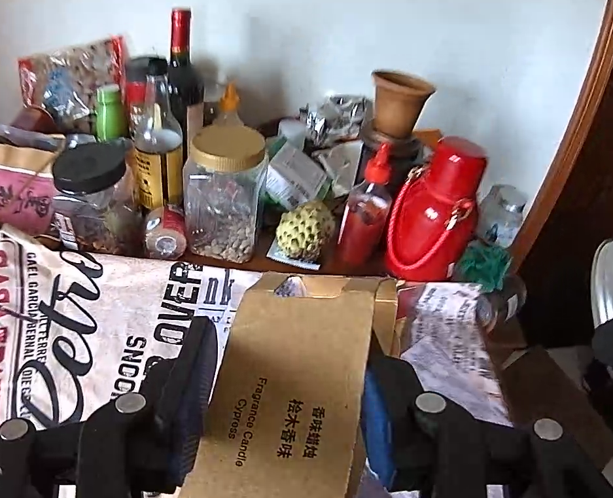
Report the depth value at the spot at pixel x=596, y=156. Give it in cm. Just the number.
133.9
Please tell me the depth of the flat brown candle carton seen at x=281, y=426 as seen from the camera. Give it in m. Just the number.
0.095
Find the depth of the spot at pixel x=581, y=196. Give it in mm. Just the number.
1447
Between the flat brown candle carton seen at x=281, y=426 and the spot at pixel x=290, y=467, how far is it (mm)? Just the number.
11
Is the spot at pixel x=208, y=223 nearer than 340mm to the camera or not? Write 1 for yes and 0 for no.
0
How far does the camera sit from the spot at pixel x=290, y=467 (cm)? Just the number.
8.9
